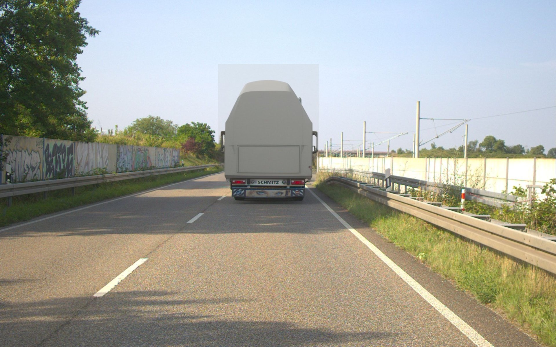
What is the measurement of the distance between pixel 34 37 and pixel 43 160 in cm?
953

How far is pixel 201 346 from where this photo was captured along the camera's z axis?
7.87 m

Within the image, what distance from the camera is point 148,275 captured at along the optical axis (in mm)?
12430

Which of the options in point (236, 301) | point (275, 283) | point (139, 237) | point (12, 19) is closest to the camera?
point (236, 301)

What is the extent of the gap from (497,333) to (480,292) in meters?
1.46

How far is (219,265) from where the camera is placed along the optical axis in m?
13.8

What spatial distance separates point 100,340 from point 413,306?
3.50 m

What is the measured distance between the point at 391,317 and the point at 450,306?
102 cm

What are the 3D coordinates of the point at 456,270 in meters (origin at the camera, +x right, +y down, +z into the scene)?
(2.26, 1.25, 12.48)

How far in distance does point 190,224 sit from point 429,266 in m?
8.89

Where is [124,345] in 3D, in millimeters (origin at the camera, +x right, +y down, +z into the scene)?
(-1212, 1402, 7952)

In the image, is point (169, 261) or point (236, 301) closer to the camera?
point (236, 301)

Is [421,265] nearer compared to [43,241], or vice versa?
[421,265]

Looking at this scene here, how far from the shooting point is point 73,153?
42.6 metres

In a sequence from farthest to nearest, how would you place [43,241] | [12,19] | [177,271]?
[12,19] > [43,241] > [177,271]

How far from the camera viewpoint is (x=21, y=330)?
8.48m

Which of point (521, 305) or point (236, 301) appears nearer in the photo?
point (521, 305)

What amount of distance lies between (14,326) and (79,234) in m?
10.1

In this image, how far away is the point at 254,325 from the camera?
8.85 m

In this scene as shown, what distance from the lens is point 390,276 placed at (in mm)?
12670

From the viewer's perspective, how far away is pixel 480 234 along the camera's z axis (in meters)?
12.8

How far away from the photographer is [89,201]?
29939 millimetres

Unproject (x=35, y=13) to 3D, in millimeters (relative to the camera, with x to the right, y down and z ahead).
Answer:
(-6737, -4352, 27794)
